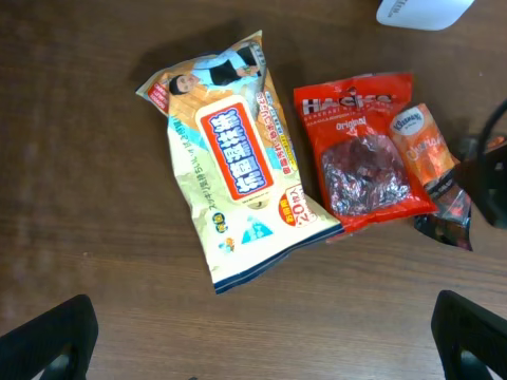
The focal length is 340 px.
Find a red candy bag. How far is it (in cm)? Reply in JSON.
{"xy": [349, 109], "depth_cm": 33.4}
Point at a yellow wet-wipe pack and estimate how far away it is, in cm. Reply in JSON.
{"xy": [258, 217], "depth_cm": 32.8}
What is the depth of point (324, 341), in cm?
35.2
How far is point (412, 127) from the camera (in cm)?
34.1
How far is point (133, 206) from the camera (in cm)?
34.4
